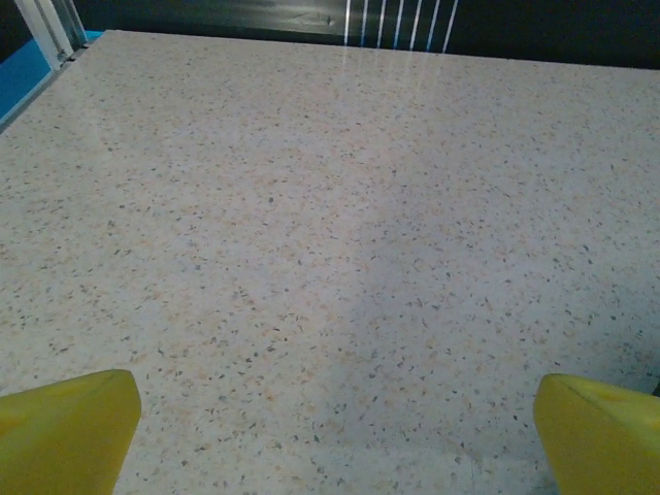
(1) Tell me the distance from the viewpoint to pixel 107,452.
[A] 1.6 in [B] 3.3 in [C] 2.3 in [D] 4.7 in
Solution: [B]
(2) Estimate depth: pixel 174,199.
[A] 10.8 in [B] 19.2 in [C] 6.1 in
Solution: [A]
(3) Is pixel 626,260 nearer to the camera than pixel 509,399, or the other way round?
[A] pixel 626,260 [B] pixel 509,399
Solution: [B]
